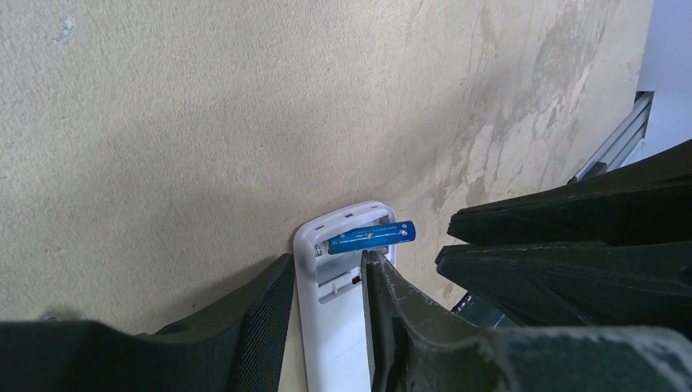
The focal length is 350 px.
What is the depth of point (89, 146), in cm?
10.0
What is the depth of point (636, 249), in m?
0.104
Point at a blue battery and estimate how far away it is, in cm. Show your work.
Location: (378, 236)
Edges: (327, 243), (415, 230)
Apparent span = sqrt((415 - 327)^2 + (243 - 230)^2) = 89 px
Actual span ≈ 4.3 cm
Distance = focal length * actual span / apparent span = 350 * 4.3 / 89 = 16.9 cm
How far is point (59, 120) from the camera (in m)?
0.094
